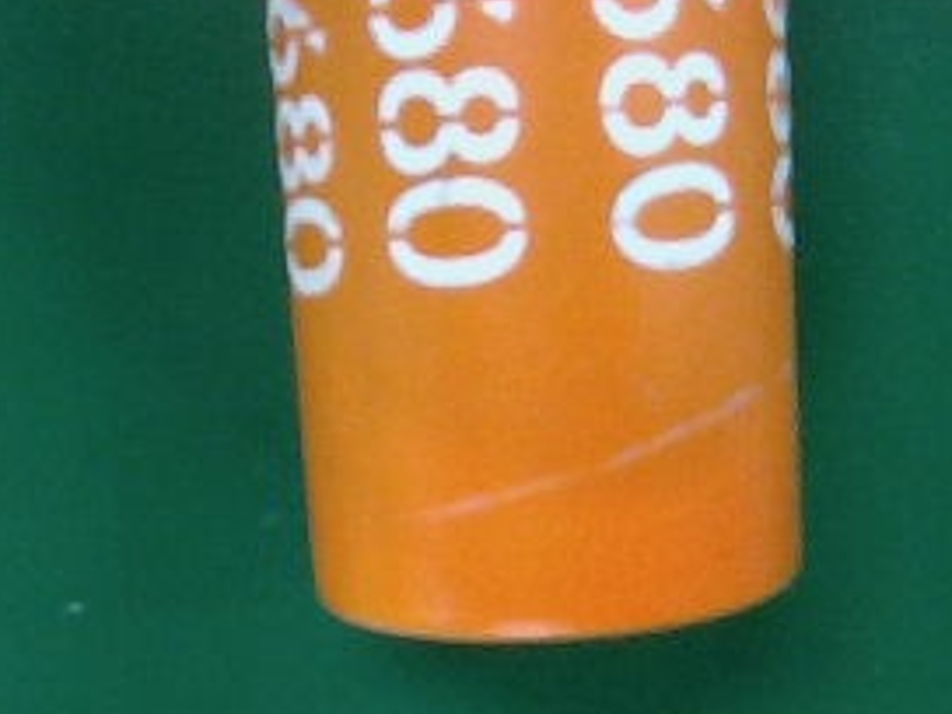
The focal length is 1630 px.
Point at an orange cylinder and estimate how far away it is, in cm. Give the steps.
Position in the image: (530, 169)
Endpoints: (279, 151), (790, 130)
Span in pixels = √((790 - 279)² + (151 - 130)²) = 511 px
Physical span ≈ 4.5 cm
Depth = focal length × physical span / span in pixels = 1630 × 4.5 / 511 = 14.4 cm
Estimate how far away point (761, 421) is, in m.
0.14
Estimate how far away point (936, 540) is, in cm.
17.2
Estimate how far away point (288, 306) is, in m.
0.17
